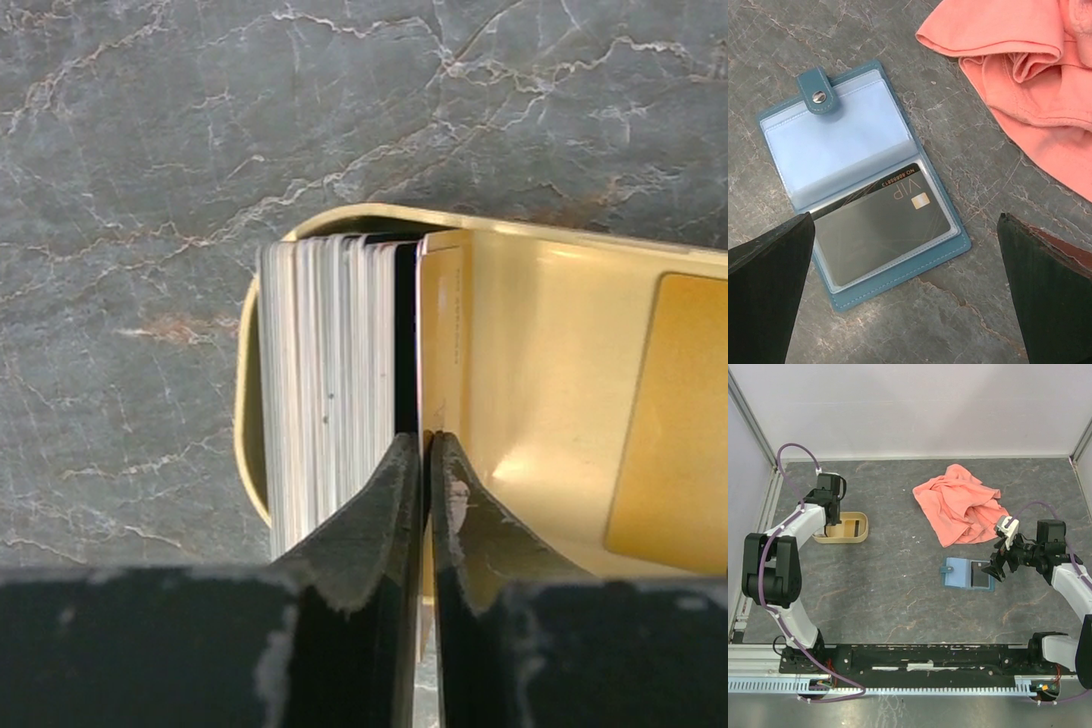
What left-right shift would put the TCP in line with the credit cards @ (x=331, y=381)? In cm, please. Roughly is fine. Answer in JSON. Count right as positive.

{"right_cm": -2}

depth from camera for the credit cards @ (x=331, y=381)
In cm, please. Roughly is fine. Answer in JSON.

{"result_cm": 15}

